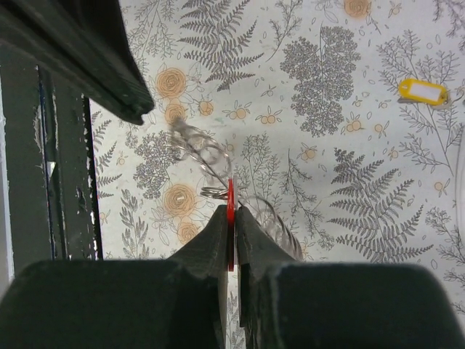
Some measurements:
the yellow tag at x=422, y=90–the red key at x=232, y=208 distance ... 29.5 cm
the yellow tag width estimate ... 2.3 cm
